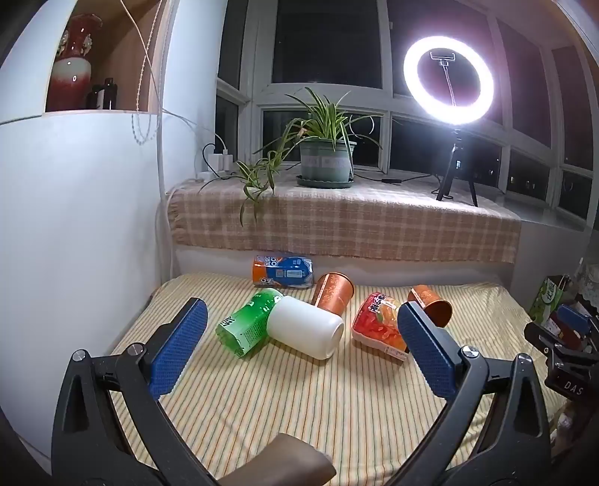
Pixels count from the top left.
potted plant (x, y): (325, 157)
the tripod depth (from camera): 0.400 metres
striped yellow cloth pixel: (299, 403)
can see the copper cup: Y
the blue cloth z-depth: blue cloth not visible
